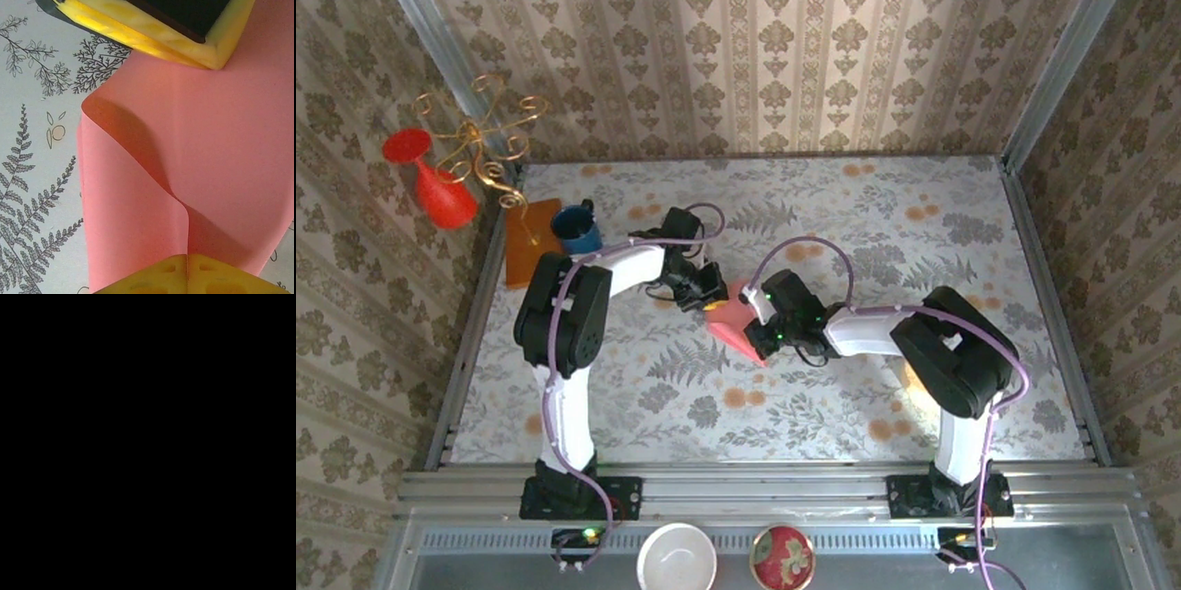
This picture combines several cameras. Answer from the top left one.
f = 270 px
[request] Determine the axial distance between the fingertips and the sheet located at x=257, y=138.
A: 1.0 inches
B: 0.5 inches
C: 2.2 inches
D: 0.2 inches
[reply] A
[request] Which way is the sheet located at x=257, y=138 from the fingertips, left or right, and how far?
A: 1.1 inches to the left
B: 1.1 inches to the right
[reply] B
